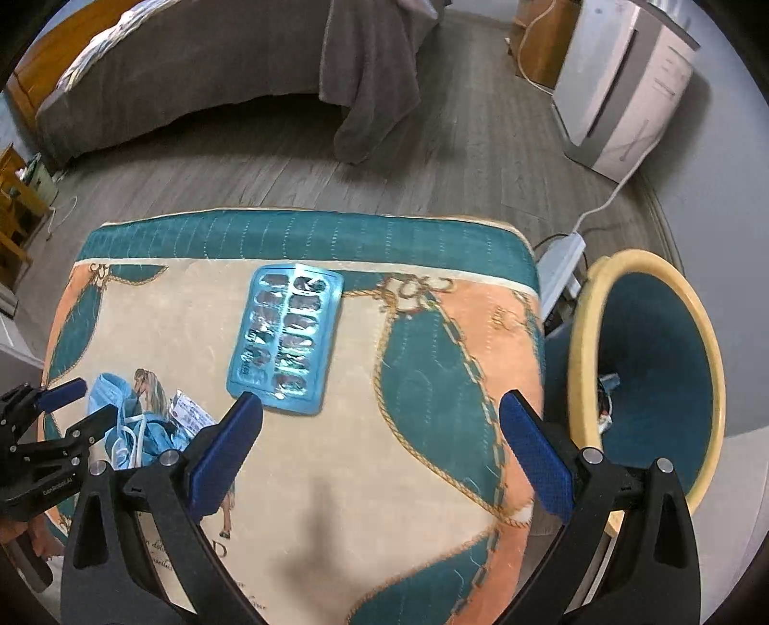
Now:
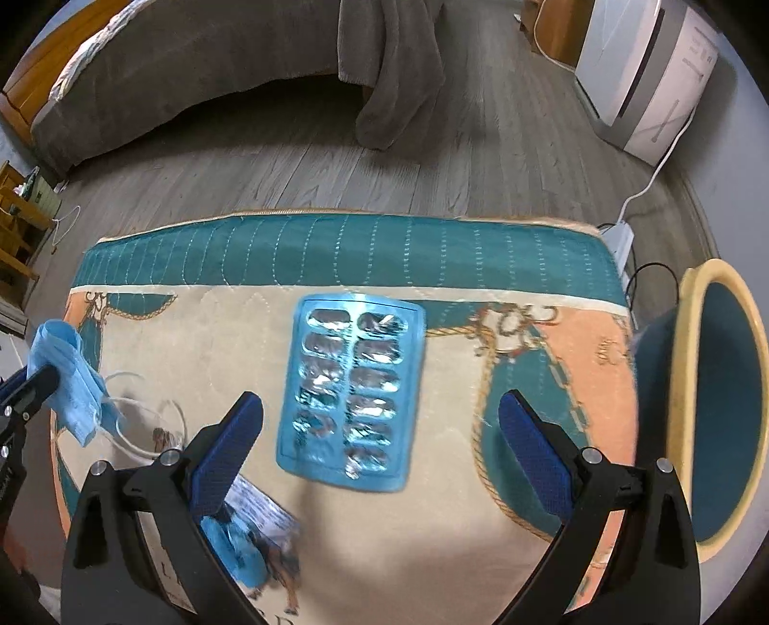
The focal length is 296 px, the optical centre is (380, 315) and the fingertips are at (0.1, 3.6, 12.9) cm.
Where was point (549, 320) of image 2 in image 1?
[444, 289]
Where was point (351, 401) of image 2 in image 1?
[283, 338]
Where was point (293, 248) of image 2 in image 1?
[257, 233]
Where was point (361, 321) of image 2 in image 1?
[296, 282]
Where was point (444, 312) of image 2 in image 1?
[358, 279]
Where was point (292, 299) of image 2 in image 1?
[252, 268]
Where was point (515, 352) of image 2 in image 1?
[412, 311]
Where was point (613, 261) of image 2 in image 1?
[528, 253]
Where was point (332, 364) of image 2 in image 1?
[272, 311]
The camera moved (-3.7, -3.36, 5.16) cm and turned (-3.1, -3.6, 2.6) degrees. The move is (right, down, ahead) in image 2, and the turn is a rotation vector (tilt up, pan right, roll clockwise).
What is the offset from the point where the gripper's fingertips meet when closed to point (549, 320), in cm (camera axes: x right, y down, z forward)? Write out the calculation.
In image 1: (444, 289)
Lens distortion: too large to triangulate
Estimated depth ≈ 14.2 cm
Right of the camera ≈ 9.1 cm
Down from the camera ≈ 0.3 cm
Offset = (right, down, depth) − fingertips = (9.1, 0.3, 14.2) − (0.1, 3.6, 12.9) = (9.0, -3.3, 1.3) cm
Between the fingers? no
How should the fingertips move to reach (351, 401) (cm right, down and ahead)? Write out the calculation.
In image 1: (283, 338)
Lens distortion: small
With the camera's turn undone = (283, 338) rotated by (3.1, 3.6, -2.6) degrees = (304, 326)
Shift in y = 326 − 401 = -75 px
Pixels from centre = 326 − 315 = 11 px
Depth = (focal length × move down − pixels from centre × move ahead) ÷ shift = (296 × (-3.36) − 11 × 5.16) ÷ (-75) = (-994.56 − 56.76) ÷ (-75) = -1051.32 ÷ (-75) = 14.0 cm
Right of the camera = (x − centre x) × depth ÷ focal length = (351 − 380) × 14.0 ÷ 296 = -1.4 cm
Down from the camera = (y − centre y) × depth ÷ focal length = (401 − 315) × 14.0 ÷ 296 = 4.1 cm
Offset = (right, down, depth) − fingertips = (-1.4, 4.1, 14.0) − (0.1, 3.6, 12.9) = (-1.5, 0.5, 1.1) cm
Between the fingers? maybe
